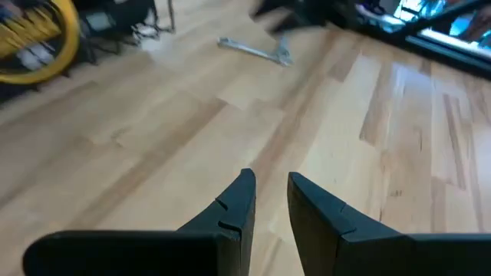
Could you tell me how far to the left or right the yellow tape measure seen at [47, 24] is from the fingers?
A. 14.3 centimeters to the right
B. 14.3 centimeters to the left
B
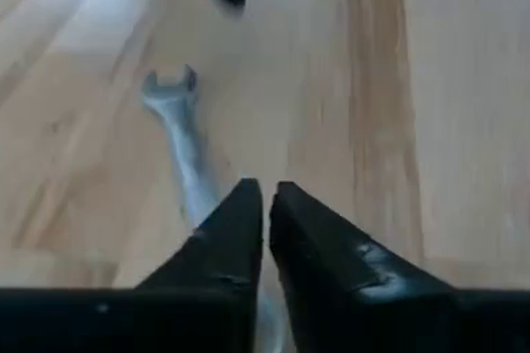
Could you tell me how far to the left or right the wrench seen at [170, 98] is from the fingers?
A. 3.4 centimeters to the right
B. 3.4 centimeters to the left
B
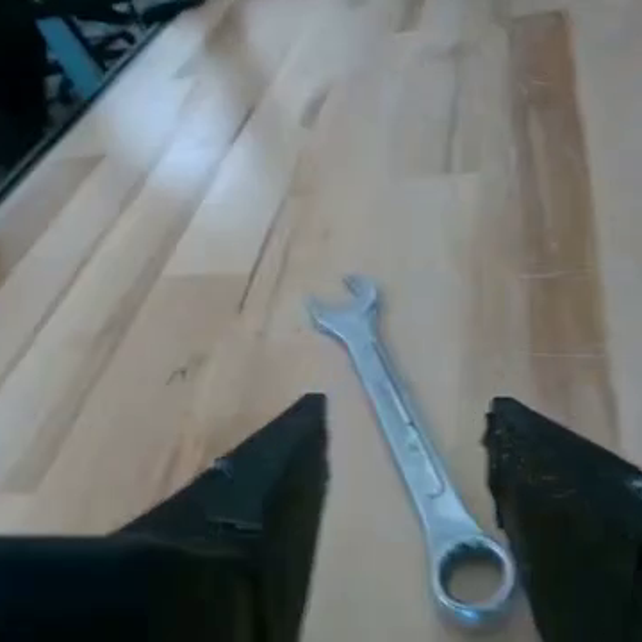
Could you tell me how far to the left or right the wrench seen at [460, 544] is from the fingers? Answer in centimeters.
1.6 centimeters to the right
